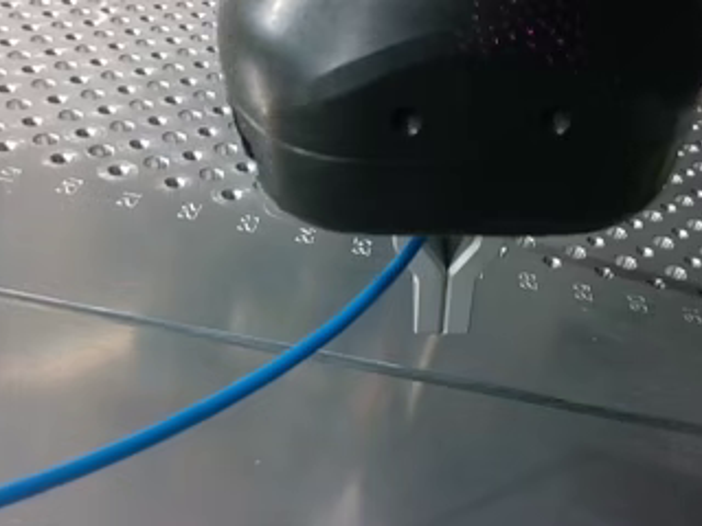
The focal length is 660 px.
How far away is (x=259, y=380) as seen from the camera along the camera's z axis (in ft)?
0.58

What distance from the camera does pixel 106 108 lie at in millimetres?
278

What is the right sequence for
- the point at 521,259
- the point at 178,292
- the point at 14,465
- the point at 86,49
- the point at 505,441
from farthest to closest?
the point at 86,49 > the point at 521,259 > the point at 178,292 > the point at 505,441 > the point at 14,465

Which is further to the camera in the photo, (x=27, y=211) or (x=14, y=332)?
(x=27, y=211)

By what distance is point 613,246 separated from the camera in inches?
10.16

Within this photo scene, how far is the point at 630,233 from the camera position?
0.877 ft

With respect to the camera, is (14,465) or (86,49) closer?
(14,465)

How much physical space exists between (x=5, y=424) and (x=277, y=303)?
0.08 meters

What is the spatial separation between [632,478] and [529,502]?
0.107 feet

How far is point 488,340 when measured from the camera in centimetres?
20.4

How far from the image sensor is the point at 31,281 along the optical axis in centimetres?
19.3

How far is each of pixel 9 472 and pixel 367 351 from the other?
0.301 feet

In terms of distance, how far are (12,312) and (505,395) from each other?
0.14m

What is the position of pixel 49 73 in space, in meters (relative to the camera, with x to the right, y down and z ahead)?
(-0.126, -0.079, 0.291)

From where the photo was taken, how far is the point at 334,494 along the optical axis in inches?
6.06

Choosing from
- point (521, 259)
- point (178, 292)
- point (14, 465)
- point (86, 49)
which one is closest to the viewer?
point (14, 465)

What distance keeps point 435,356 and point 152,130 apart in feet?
0.49

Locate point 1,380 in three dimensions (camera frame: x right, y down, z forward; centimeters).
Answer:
(-8.4, 2.8, 16.5)

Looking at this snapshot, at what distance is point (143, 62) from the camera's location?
315 mm

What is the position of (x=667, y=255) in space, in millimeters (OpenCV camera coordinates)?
(126, -3, 259)

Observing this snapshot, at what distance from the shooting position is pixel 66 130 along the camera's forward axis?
258 mm

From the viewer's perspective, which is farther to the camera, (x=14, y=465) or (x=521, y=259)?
(x=521, y=259)
